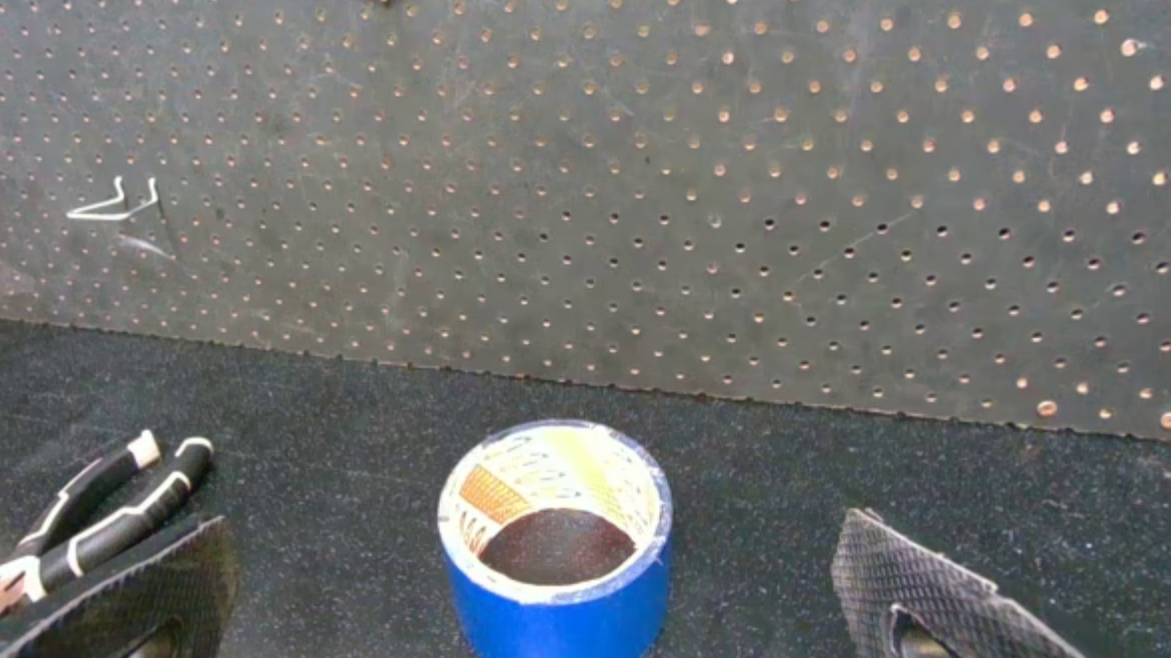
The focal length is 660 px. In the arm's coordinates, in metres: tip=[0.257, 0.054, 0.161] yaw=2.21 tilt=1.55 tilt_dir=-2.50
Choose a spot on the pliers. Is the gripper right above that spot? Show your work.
Pliers: at (56, 555)
Where the gripper would land: below the image
Error right in the image: about -0.235 m
Error up in the image: about 0.133 m
Image right, in the arm's axes = (cos(yaw), sin(yaw)) = (cos(2.21), sin(2.21)) = (-0.597, 0.803)
Image up, in the arm's axes = (-sin(yaw), cos(yaw)) = (-0.803, -0.597)
Move = error right * image right + error up * image up = -0.235 * (-0.597, 0.803) + 0.133 * (-0.803, -0.597) = (0.033, -0.268) m
Goal = tip + move = (0.257, 0.054) + (0.033, -0.268) = (0.290, -0.214) m
Length of the move = sqrt(0.033^2 + (-0.268)^2) = 0.270 m
Lined up (within 0.02 m)? 0.270 >= 0.02, so no
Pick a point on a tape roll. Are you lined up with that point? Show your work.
Tape roll: at (582, 627)
Where the gripper would land: below the image
Error right in the image: about 0.007 m
Error up in the image: about 0.068 m
Image right, in the arm's axes = (cos(yaw), sin(yaw)) = (cos(2.21), sin(2.21)) = (-0.597, 0.803)
Image up, in the arm's axes = (-sin(yaw), cos(yaw)) = (-0.803, -0.597)
Move = error right * image right + error up * image up = 0.007 * (-0.597, 0.803) + 0.068 * (-0.803, -0.597) = (-0.059, -0.035) m
Goal = tip + move = (0.257, 0.054) + (-0.059, -0.035) = (0.198, 0.019) m
Length of the move = sqrt((-0.059)^2 + (-0.035)^2) = 0.069 m
Lined up (within 0.02 m)? 0.069 >= 0.02, so no
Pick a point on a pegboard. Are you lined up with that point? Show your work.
Pegboard: at (794, 187)
Where the gripper would land: below the image
Error right in the image: about 0.118 m
Error up in the image: about 0.240 m
Image right, in the arm's axes = (cos(yaw), sin(yaw)) = (cos(2.21), sin(2.21)) = (-0.597, 0.803)
Image up, in the arm's axes = (-sin(yaw), cos(yaw)) = (-0.803, -0.597)
Move = error right * image right + error up * image up = 0.118 * (-0.597, 0.803) + 0.240 * (-0.803, -0.597) = (-0.263, -0.049) m
Goal = tip + move = (0.257, 0.054) + (-0.263, -0.049) = (-0.006, 0.005) m
Length of the move = sqrt((-0.263)^2 + (-0.049)^2) = 0.268 m
Lined up (within 0.02 m)? 0.268 >= 0.02, so no
